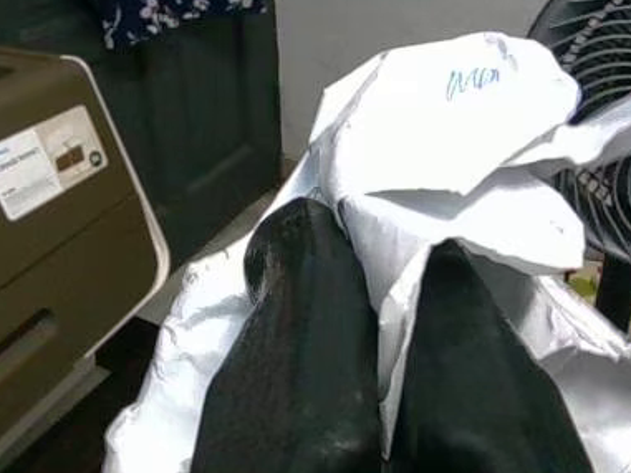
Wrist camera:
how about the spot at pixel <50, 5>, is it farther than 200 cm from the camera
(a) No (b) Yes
a
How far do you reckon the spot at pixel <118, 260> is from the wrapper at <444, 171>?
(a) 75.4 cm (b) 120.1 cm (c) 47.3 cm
c
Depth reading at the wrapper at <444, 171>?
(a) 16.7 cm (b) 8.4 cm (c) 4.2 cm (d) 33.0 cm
b
